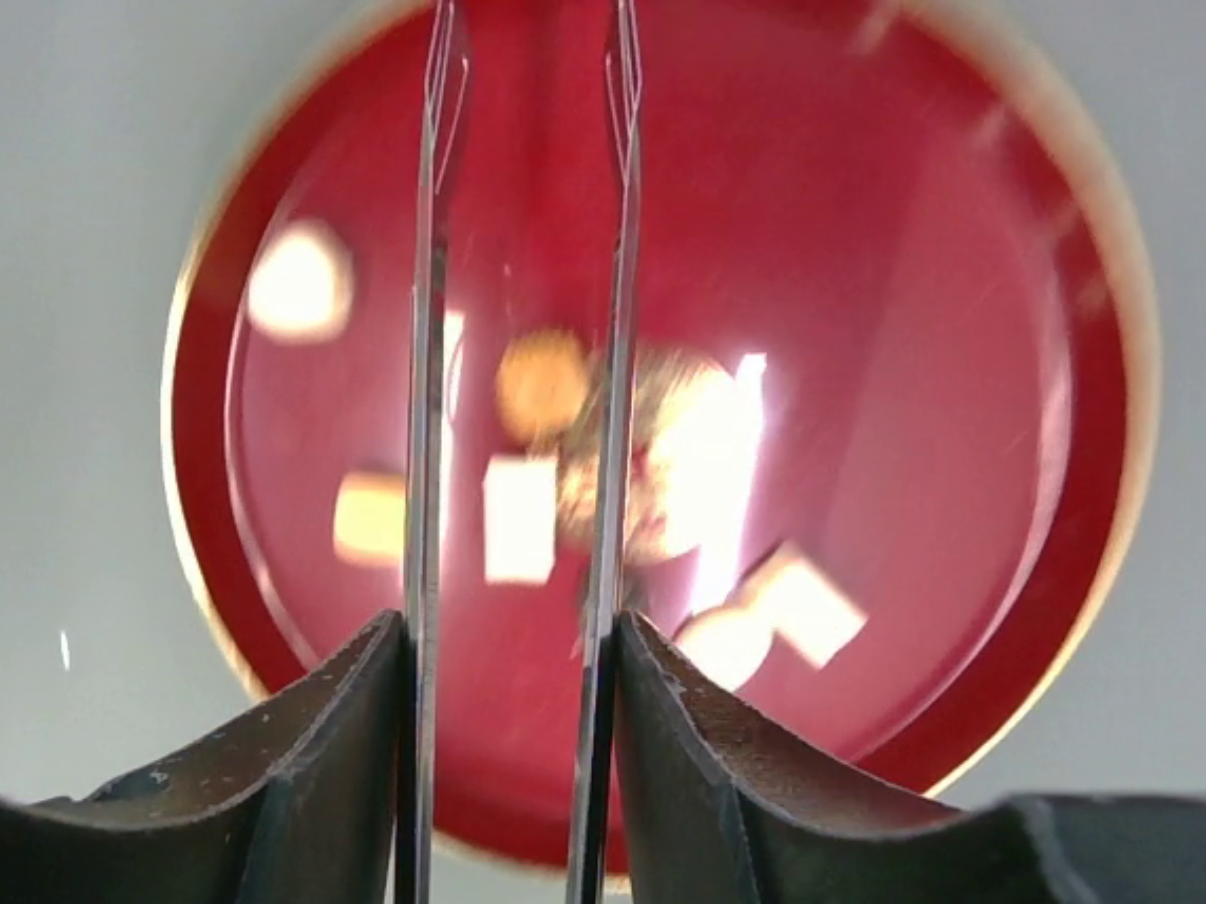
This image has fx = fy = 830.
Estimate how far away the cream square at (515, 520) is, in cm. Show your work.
True span ≈ 2.3 cm
Edges: (484, 520), (554, 520)
Apparent span = 554 − 484 = 70 px
Distance from the camera = focal length × true span ÷ apparent span = 830 × 2.3 ÷ 70 = 27.3 cm
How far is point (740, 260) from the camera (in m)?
0.262
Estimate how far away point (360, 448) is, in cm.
28.3
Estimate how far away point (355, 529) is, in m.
0.279
